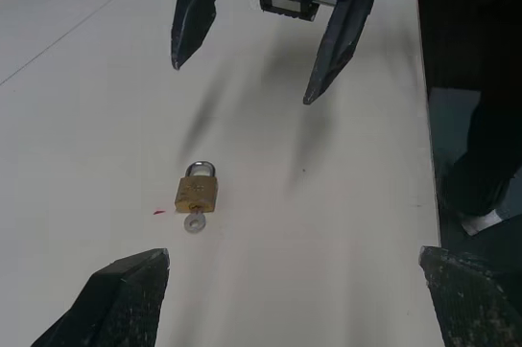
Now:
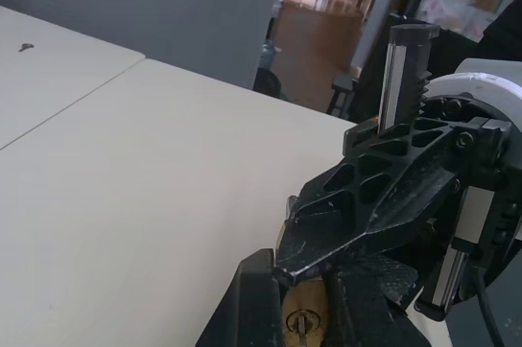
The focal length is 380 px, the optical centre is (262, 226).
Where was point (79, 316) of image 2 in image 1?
[88, 137]
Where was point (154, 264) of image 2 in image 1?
[149, 101]
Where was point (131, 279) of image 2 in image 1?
[129, 112]
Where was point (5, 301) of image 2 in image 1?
[39, 137]
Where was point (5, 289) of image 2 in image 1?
[39, 131]
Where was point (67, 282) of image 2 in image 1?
[81, 121]
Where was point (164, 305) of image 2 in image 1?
[154, 123]
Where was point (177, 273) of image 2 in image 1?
[167, 104]
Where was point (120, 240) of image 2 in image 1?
[123, 92]
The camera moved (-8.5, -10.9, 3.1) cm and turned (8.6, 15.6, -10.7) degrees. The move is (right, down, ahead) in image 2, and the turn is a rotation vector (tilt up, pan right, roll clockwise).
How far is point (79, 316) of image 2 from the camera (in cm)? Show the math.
Same point in image 1: (88, 137)
Lens distortion: small
Corrected for the turn = (88, 137) rotated by (-8.6, -15.6, 10.7) degrees = (-31, 140)
Shift in y = 140 - 316 = -176 px
Pixels from centre = 140 - 226 = -86 px
Depth = (focal length · move down - pixels from centre · move ahead) / shift = (380 · (-10.9) - (-86) · 3.1) / (-176) = (-4142 - (-266.6)) / (-176) = -3875.4 / (-176) = 22.0 cm
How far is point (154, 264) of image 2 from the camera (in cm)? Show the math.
Same point in image 1: (149, 101)
Lens distortion: small
Corrected for the turn = (149, 101) rotated by (-8.6, -15.6, 10.7) degrees = (55, 121)
Shift in y = 121 - 264 = -143 px
Pixels from centre = 121 - 226 = -105 px
Depth = (focal length · move down - pixels from centre · move ahead) / shift = (380 · (-10.9) - (-105) · 3.1) / (-143) = (-4142 - (-325.5)) / (-143) = -3816.5 / (-143) = 26.7 cm
